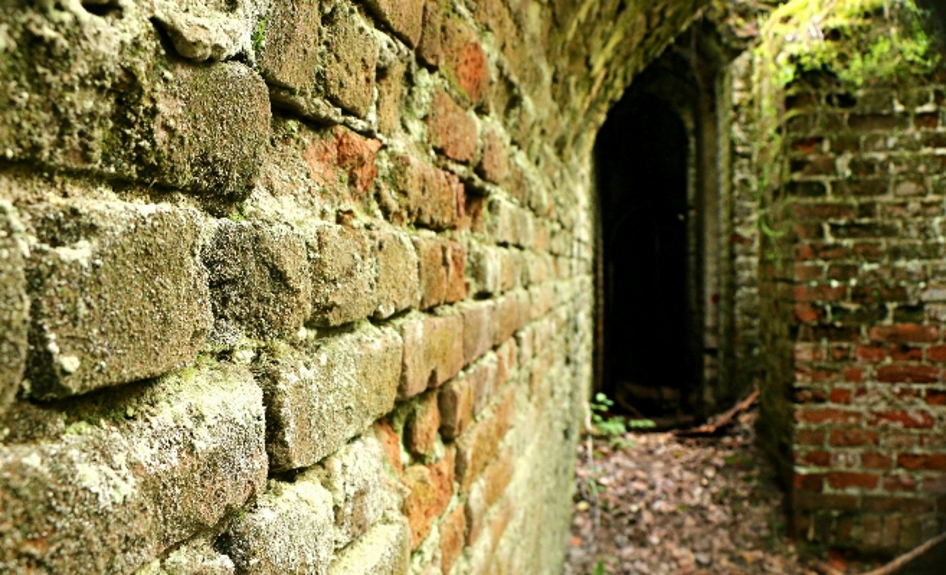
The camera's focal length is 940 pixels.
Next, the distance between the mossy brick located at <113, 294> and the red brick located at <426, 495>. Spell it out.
Twenty-seven centimetres.

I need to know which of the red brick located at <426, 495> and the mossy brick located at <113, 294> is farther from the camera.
The red brick.

